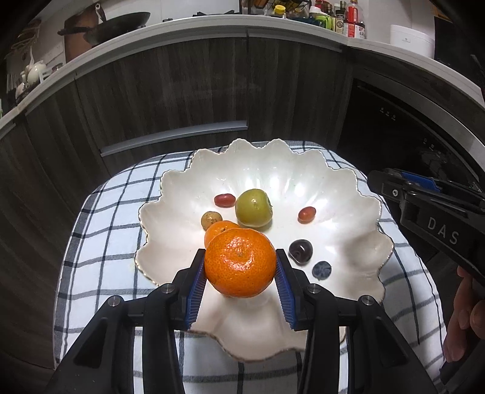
Q1. Which way should the camera turn, left or right, for the checked cloth at (100, 212) to still be visible after whatever is at the centre of the current view has left the frame?
A1. Left.

Q2. If the blueberry is dragged toward the small brown fruit at (211, 219), which side of the blueberry leads, left or right?
A2. Left.

Q3. If the frame were rotated by one half-turn, where would the small brown fruit at (211, 219) sit relative to the blueberry, left or right?
A3. Right.

Q4. If one were laid flat on top of the other, which could end up completely hidden from above, the mandarin at (240, 262) or the blueberry?
A4. The blueberry.

Q5. If the arm's fingers were set just wide enough for the green fruit at (253, 207), would they be too narrow for the blueberry?
A5. No.

